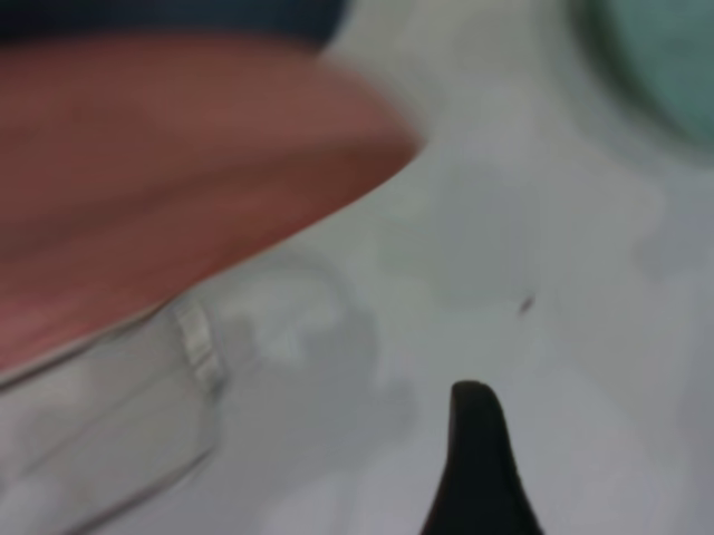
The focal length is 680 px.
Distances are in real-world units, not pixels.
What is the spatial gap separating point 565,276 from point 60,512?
9.12 inches

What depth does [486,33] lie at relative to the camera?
1.017 ft

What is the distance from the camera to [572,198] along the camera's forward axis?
0.323 meters

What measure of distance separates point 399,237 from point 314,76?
0.250 feet

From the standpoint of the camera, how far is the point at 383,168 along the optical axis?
11.48 inches

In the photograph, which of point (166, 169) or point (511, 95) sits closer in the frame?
point (166, 169)

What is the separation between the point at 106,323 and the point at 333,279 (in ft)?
0.292

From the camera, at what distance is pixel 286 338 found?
277 mm

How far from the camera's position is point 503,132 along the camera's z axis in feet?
1.023

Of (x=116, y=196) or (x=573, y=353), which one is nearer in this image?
(x=116, y=196)

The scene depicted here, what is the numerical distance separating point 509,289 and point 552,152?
0.224ft

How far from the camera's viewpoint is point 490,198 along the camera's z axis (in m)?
0.309

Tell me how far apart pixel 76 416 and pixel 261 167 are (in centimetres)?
11.5

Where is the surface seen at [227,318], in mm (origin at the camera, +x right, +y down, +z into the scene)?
(-54, 17, 270)

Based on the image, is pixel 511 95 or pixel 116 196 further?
pixel 511 95

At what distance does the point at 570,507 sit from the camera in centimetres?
31.9

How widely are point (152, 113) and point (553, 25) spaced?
0.188 m

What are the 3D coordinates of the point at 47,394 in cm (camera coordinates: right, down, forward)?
(-11.4, 4.3, 24.8)

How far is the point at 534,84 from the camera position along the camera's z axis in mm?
318

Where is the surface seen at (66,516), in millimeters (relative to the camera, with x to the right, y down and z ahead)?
(-107, 87, 249)

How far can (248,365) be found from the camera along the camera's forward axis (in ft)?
0.892
